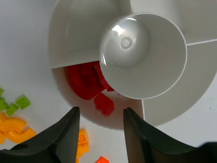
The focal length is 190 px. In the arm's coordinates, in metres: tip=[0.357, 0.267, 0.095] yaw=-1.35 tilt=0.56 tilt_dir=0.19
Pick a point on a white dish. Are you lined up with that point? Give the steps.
White dish: pixel (195, 10)
Where the gripper would land: (100, 87)
Offset right in the image ≈ 0.085 m
Offset up in the image ≈ 0.078 m
Image right, in the arm's axes = (cos(yaw), sin(yaw)) = (cos(-1.35), sin(-1.35)) = (0.219, -0.976)
Image up, in the arm's axes = (-sin(yaw), cos(yaw)) = (0.976, 0.219)
Move = offset right * image right + offset up * image up = 0.085 * (0.219, -0.976) + 0.078 * (0.976, 0.219) = (0.095, -0.066) m
New position = tip + move = (0.357, 0.267) + (0.095, -0.066) = (0.452, 0.201) m
Distance to move = sqrt(0.095^2 + (-0.066)^2) = 0.116 m
Lined up (within 0.02 m)? 0.116 >= 0.02, so no
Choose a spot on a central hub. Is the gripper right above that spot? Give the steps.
Central hub: pixel (143, 54)
Where the gripper would land: (100, 87)
Offset right in the image ≈ 0.052 m
Offset up in the image ≈ 0.031 m
Image right, in the arm's axes = (cos(yaw), sin(yaw)) = (cos(-1.35), sin(-1.35)) = (0.219, -0.976)
Image up, in the arm's axes = (-sin(yaw), cos(yaw)) = (0.976, 0.219)
Move = offset right * image right + offset up * image up = 0.052 * (0.219, -0.976) + 0.031 * (0.976, 0.219) = (0.042, -0.044) m
New position = tip + move = (0.357, 0.267) + (0.042, -0.044) = (0.399, 0.223) m
Distance to move = sqrt(0.042^2 + (-0.044)^2) = 0.061 m
Lined up (within 0.02 m)? 0.061 >= 0.02, so no
